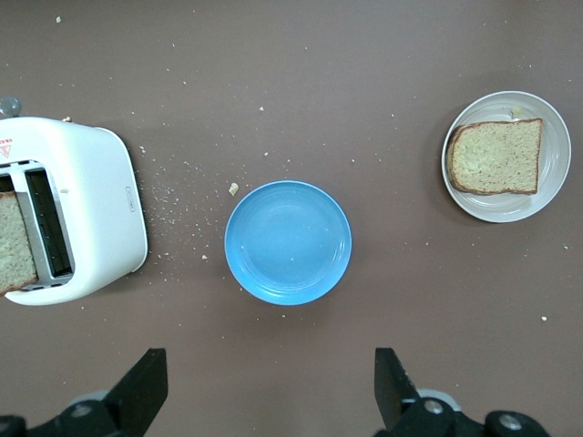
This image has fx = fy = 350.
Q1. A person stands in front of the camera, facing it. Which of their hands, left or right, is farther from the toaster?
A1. left

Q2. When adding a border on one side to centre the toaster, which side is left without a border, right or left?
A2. right

